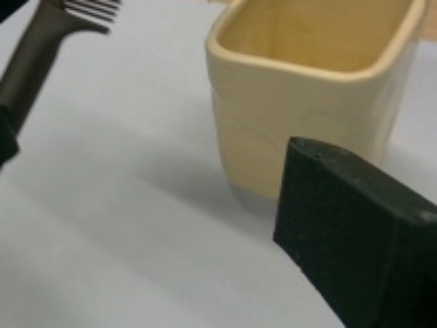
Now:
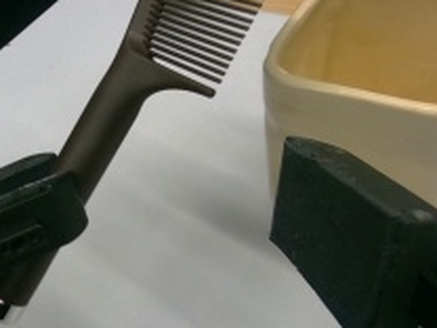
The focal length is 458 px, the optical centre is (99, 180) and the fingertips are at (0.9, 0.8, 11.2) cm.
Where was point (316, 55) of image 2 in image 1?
[259, 39]
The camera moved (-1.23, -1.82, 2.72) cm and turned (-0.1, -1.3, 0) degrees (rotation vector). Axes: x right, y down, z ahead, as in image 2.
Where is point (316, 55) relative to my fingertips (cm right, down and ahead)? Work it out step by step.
Same point in image 1: (259, 39)
Lens distortion: small
Without the rotation = (259, 39) rotated by (0.1, 1.3, 0) degrees = (271, 37)
Parallax in x = 271 − 316 = -45 px
Pixels from centre = 271 − 99 = 172 px
Depth = (focal length × move right − pixels from centre × move ahead) / parallax = (458 × (-1.23) − 172 × 2.72) / (-45) = (-563.34 − 467.84) / (-45) = -1031.18 / (-45) = 22.9 cm
Right of the camera ≈ 11.0 cm
Down from the camera ≈ -6.3 cm
From the fingertips = (right, down, depth) − fingertips = (11.0, -6.3, 22.9) − (0.9, 0.8, 11.2) = (10.1, -7.1, 11.7) cm
Would the fingertips close on that exact spot? no
